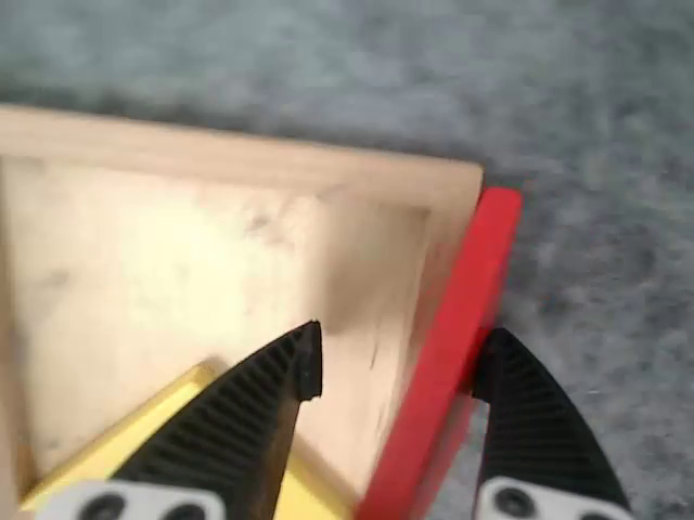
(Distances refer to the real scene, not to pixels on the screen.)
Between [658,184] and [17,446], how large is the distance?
211 millimetres

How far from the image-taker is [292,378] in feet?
0.359

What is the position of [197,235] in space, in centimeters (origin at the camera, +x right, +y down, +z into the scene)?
(-4.2, -0.5, 14.2)

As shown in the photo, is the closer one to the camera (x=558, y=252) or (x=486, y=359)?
(x=486, y=359)

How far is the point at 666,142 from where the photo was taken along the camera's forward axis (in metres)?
0.124

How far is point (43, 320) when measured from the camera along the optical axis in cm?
15.5

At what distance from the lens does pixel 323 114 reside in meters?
0.126

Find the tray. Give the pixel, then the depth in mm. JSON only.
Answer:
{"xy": [239, 152], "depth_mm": 126}

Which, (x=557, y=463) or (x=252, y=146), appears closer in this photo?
(x=557, y=463)

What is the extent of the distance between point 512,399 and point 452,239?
0.047 meters

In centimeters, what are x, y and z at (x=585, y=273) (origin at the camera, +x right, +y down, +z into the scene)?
(6.7, 0.5, 13.6)

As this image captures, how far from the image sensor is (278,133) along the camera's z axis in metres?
0.129

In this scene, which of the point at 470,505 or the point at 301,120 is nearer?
the point at 301,120

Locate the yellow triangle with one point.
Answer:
(119, 455)

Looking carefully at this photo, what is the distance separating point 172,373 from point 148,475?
0.265 feet

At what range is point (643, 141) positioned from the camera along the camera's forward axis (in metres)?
0.124

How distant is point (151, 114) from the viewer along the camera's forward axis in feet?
0.457

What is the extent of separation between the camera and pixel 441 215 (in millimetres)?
129

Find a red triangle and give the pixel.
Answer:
(460, 313)

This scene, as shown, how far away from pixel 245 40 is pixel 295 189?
0.038 metres
